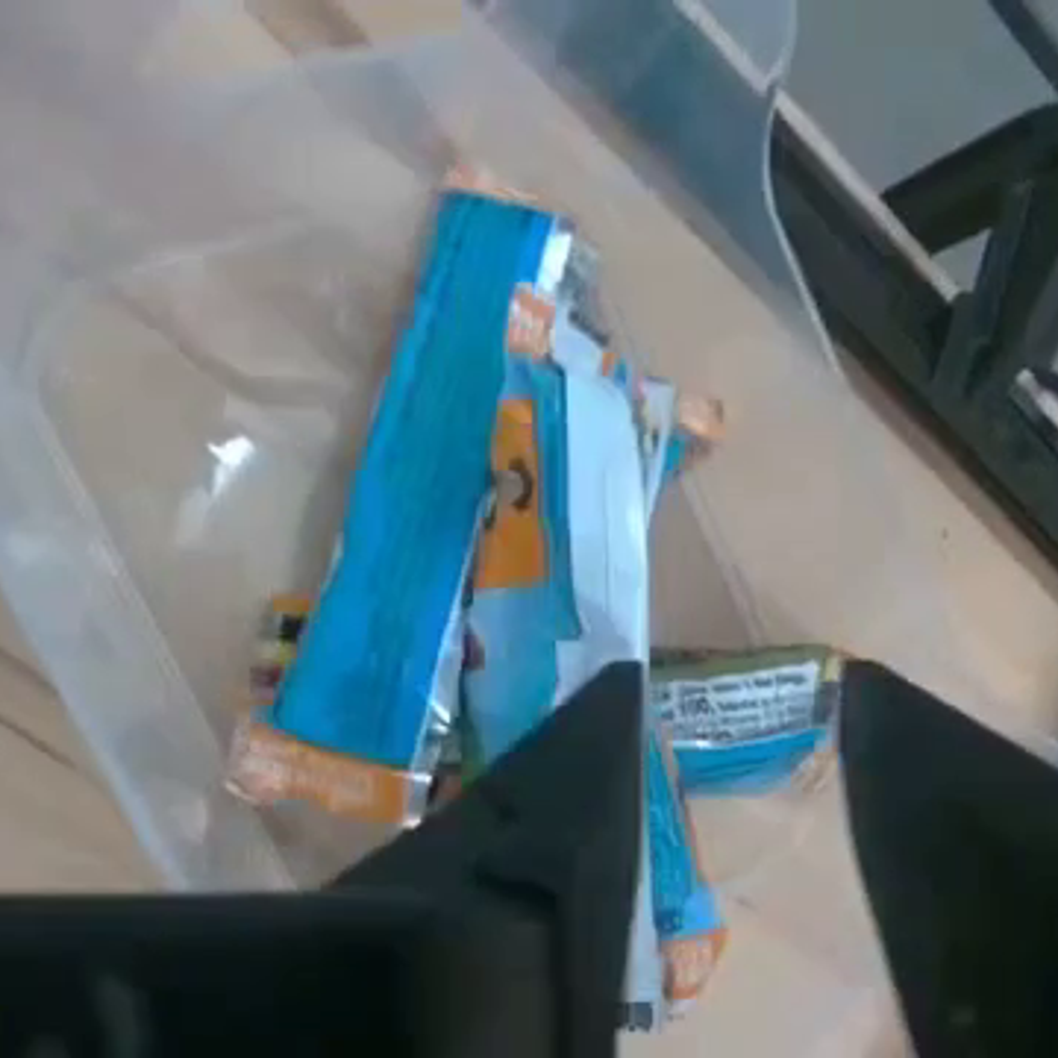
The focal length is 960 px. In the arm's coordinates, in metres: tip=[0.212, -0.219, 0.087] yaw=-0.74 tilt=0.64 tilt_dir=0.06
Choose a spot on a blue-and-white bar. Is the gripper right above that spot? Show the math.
Blue-and-white bar: at (589, 589)
Going straight down, the gripper lands at: (473, 660)
Gap right in the picture ≈ -0.001 m
Gap up in the picture ≈ 0.013 m
Picture right, in the arm's axes = (cos(yaw), sin(yaw)) = (cos(-0.74), sin(-0.74)) = (0.738, -0.674)
Picture up, in the arm's axes = (-sin(yaw), cos(yaw)) = (0.674, 0.738)
Move = gap right × picture right + gap up × picture up = -0.001 × (0.738, -0.674) + 0.013 × (0.674, 0.738) = (0.008, 0.010) m
Goal = tip + move = (0.212, -0.219) + (0.008, 0.010) = (0.220, -0.209) m
Distance to move = √(0.008² + 0.010²) = 0.013 m
Lined up (within 0.02 m)? 0.013 < 0.02, so yes
